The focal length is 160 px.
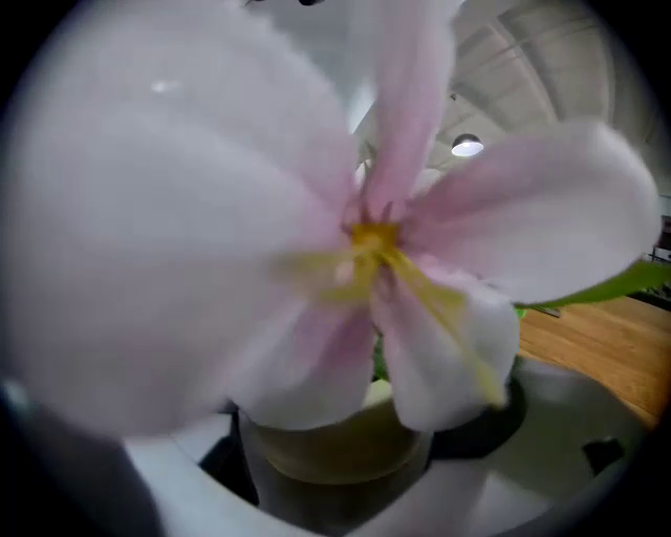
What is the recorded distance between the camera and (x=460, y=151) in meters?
1.72

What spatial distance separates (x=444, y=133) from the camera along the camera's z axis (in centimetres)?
290.5

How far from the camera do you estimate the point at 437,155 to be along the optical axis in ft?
12.76
